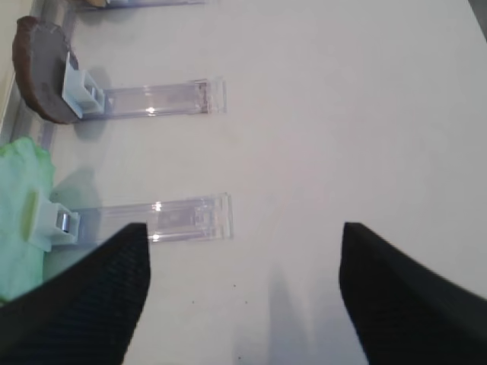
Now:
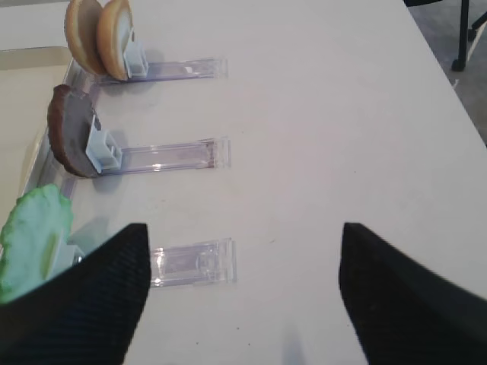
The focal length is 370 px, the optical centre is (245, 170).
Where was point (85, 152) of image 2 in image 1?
[61, 96]
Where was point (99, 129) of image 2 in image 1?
[76, 68]
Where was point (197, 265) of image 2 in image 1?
[192, 220]
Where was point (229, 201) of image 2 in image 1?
[224, 152]
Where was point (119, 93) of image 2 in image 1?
[97, 22]
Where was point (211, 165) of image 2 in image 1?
[205, 110]
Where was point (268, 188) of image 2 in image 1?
[267, 136]
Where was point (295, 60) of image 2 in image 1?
out of view
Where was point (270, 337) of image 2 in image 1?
[268, 295]
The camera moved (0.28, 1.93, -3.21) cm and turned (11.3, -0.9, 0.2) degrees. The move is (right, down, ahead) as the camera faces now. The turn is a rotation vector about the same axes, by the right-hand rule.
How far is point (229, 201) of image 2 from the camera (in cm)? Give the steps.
Same point in image 1: (224, 152)
Lens distortion: small
Without the rotation = (224, 152) rotated by (-11.3, 0.9, -0.2) degrees = (230, 225)
Shift in y = 225 − 201 = 24 px
Pixels from centre = 225 − 170 = 55 px
Depth = (focal length × move down − pixels from centre × move ahead) ÷ shift = (370 × 1.93 − 55 × (-3.21)) ÷ 24 = (714.1 − (-176.55)) ÷ 24 = 890.65 ÷ 24 = 37.1 cm
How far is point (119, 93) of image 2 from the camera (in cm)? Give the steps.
Same point in image 1: (97, 22)
Lens distortion: small
Without the rotation = (97, 22) rotated by (-11.3, 0.9, -0.2) degrees = (111, 102)
Shift in y = 102 − 93 = 9 px, too small to triangulate
Depth by eye ≈ 47.8 cm
